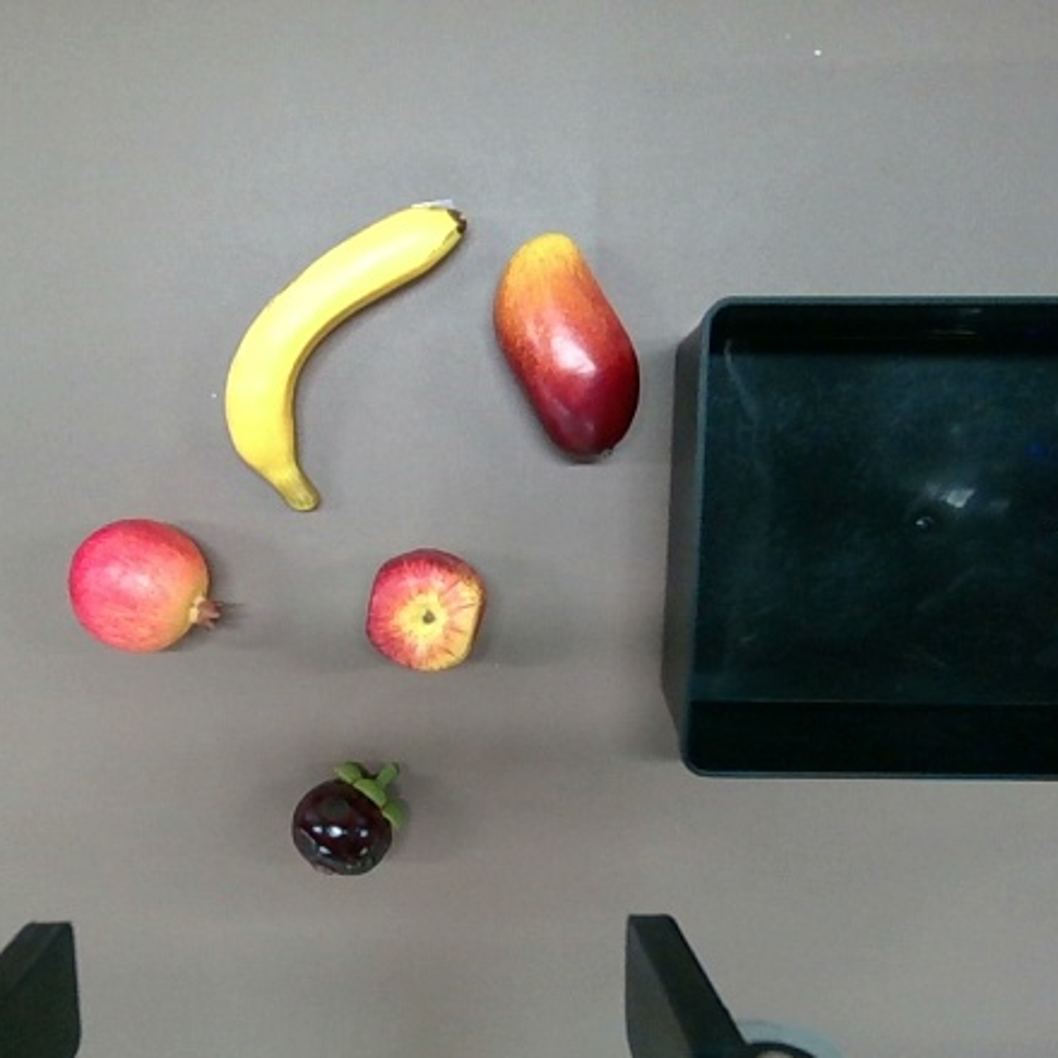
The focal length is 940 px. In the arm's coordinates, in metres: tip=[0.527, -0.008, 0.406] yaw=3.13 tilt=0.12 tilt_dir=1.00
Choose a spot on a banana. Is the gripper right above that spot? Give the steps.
Banana: at (395, 251)
Where the gripper would land: (439, 577)
Offset right in the image ≈ -0.023 m
Offset up in the image ≈ 0.176 m
Image right, in the arm's axes = (cos(yaw), sin(yaw)) = (cos(3.13), sin(3.13)) = (-1.000, 0.012)
Image up, in the arm's axes = (-sin(yaw), cos(yaw)) = (-0.012, -1.000)
Move = offset right × image right + offset up × image up = -0.023 × (-1.000, 0.012) + 0.176 × (-0.012, -1.000) = (0.021, -0.176) m
New position = tip + move = (0.527, -0.008) + (0.021, -0.176) = (0.548, -0.184) m
Length of the move = √(0.021² + (-0.176)²) = 0.177 m
Lined up (within 0.02 m)? 0.177 ≥ 0.02, so no
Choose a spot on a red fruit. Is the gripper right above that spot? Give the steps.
Red fruit: at (138, 578)
Where the gripper would land: (439, 577)
Offset right in the image ≈ -0.165 m
Offset up in the image ≈ 0.003 m
Image right, in the arm's axes = (cos(yaw), sin(yaw)) = (cos(3.13), sin(3.13)) = (-1.000, 0.012)
Image up, in the arm's axes = (-sin(yaw), cos(yaw)) = (-0.012, -1.000)
Move = offset right × image right + offset up × image up = -0.165 × (-1.000, 0.012) + 0.003 × (-0.012, -1.000) = (0.165, -0.005) m
New position = tip + move = (0.527, -0.008) + (0.165, -0.005) = (0.692, -0.013) m
Length of the move = √(0.165² + (-0.005)²) = 0.165 m
Lined up (within 0.02 m)? 0.165 ≥ 0.02, so no
